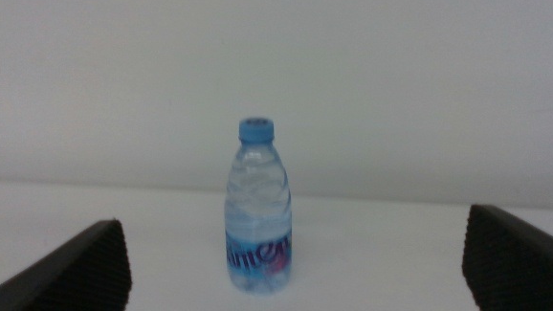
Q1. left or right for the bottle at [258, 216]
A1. left

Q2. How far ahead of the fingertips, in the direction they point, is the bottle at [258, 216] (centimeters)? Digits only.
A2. 23

